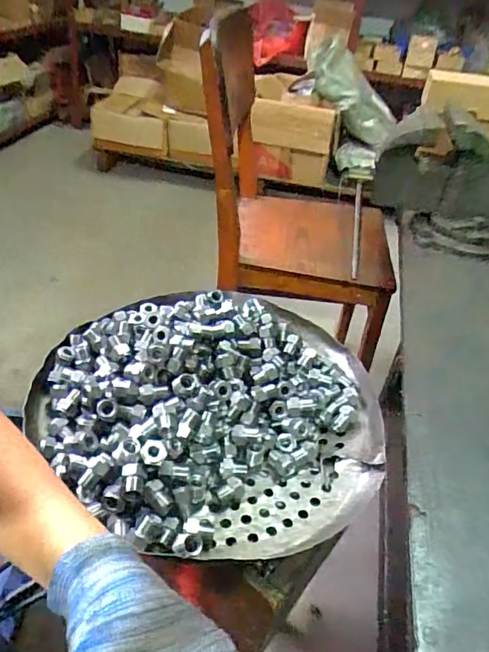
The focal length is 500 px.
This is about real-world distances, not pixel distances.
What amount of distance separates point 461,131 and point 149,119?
79.90 inches

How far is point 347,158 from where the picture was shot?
236.0 cm

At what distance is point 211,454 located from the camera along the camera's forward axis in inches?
20.40

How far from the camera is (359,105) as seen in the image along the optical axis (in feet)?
8.029

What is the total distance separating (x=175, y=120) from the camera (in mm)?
2439

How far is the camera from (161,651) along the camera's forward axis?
227 millimetres

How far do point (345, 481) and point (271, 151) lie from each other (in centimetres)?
207.9

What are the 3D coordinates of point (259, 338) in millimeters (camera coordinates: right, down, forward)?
(19, 16, 621)

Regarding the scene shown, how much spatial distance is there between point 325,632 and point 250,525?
0.596 metres

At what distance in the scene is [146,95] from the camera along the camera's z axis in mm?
2581

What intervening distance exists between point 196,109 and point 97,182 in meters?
0.635

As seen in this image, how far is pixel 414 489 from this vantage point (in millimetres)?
479

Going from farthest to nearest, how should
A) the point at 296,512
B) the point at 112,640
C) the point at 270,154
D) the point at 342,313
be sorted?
the point at 270,154
the point at 342,313
the point at 296,512
the point at 112,640

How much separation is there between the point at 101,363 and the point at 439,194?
0.662 meters

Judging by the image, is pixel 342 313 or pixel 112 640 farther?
pixel 342 313

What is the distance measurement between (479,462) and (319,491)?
16.4 centimetres

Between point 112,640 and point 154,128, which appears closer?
point 112,640

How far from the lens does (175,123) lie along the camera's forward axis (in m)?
2.452

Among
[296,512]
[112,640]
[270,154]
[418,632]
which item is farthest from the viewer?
[270,154]

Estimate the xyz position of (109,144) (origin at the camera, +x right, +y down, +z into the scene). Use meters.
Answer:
(-0.718, -0.968, 2.680)

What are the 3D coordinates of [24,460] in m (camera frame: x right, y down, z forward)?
(-0.138, 0.085, 0.317)

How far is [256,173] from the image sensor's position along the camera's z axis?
261.3 cm

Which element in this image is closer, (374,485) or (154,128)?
(374,485)
